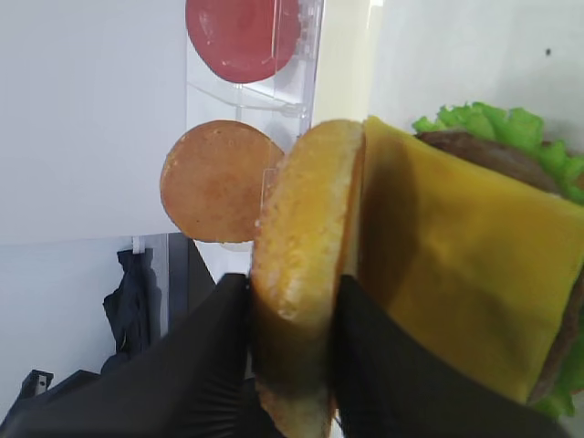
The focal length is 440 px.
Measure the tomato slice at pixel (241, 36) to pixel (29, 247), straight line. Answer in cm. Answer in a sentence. It comes to 125.3 centimeters.
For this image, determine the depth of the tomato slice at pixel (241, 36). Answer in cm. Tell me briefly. Around 30.5 centimeters.
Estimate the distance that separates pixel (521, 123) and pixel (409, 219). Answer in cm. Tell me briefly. approx 4.4 centimeters
